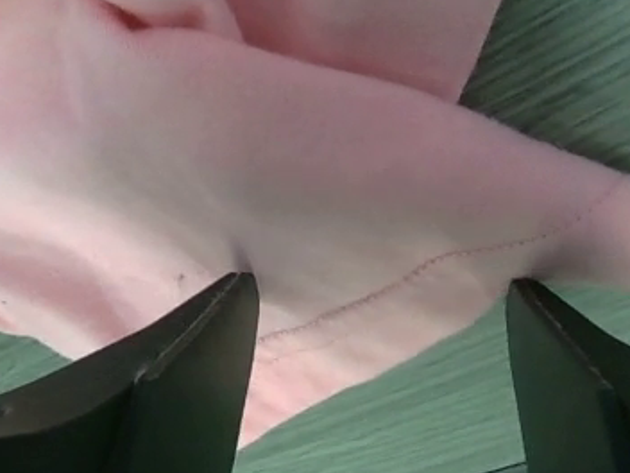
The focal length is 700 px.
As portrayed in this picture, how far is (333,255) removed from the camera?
0.454 feet

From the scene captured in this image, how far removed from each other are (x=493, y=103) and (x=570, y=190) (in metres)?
0.021

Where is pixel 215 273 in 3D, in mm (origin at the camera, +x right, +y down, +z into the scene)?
(-21, 8, 151)

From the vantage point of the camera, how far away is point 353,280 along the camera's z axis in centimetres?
14.2

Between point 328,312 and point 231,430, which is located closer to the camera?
point 231,430

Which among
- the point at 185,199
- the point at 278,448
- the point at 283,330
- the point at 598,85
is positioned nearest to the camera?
the point at 598,85

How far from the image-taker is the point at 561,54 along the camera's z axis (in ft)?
0.380

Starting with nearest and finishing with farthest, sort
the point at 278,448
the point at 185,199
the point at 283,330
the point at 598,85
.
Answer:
the point at 598,85
the point at 185,199
the point at 283,330
the point at 278,448

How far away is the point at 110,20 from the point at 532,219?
81 mm

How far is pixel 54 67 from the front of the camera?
0.131 m

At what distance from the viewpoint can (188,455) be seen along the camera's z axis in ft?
0.333

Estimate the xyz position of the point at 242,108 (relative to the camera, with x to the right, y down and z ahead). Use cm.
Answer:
(-1.2, -2.2, 12.1)

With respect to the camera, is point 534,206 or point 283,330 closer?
point 534,206

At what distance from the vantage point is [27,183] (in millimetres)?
145

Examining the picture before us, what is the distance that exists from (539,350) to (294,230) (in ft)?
0.167

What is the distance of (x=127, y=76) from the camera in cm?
12.4

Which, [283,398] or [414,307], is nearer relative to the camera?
[414,307]

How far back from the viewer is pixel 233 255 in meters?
0.145

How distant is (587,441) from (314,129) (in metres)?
0.067

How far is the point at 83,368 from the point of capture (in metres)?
0.099

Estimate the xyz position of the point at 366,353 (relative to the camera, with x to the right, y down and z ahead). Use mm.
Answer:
(12, 26, 157)

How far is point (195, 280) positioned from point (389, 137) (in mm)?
58

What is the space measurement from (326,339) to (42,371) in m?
0.088
